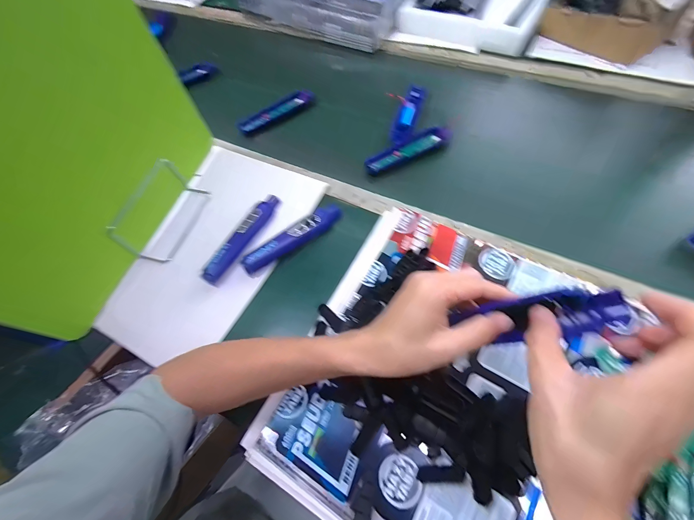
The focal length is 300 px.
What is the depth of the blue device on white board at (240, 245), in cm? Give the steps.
Opposite edges: (276, 197), (204, 280)
Actual span ≈ 17.4 cm
Apparent span = √((276 - 204)² + (280 - 197)²) = 110 px
Depth = focal length · actual span / apparent span = 300 · 17.4 / 110 = 47.5 cm
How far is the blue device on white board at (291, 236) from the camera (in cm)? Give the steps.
Opposite edges: (245, 270), (340, 208)
Actual span ≈ 17.7 cm
Apparent span = √((340 - 245)² + (270 - 208)²) = 113 px
Depth = focal length · actual span / apparent span = 300 · 17.7 / 113 = 47.0 cm
